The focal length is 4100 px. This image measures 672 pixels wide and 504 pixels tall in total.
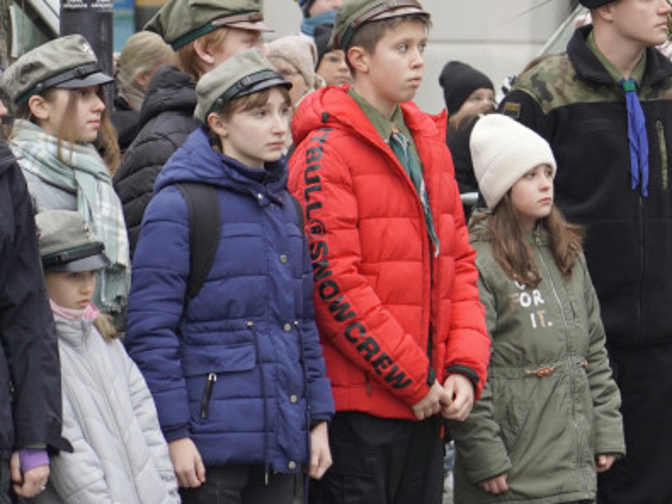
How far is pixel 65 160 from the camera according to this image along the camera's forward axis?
34.4ft

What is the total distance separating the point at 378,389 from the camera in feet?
35.4

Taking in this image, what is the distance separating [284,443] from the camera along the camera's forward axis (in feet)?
33.5

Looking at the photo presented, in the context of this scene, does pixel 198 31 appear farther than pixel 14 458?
Yes

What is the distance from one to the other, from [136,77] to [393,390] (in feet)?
12.8

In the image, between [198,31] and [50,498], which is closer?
[50,498]

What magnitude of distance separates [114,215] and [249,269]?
44 cm

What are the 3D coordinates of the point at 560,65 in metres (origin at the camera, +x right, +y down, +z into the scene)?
(0.68, -0.56, 12.33)

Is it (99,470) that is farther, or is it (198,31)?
(198,31)

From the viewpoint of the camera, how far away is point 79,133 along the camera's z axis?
10.5m

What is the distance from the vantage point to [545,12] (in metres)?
34.0

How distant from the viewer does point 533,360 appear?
37.3ft

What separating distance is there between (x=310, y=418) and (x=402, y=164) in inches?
33.4

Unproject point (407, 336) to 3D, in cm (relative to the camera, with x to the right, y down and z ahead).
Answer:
(19, 22, 1075)

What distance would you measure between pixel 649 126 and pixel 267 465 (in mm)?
2512

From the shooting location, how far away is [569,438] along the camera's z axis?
37.3 ft

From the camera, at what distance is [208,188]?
34.0 ft

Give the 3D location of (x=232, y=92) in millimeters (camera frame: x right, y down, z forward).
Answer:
(-262, -402, 10377)

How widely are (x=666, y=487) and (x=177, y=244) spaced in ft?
8.46

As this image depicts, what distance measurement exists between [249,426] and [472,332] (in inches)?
42.1

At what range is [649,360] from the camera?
1221cm
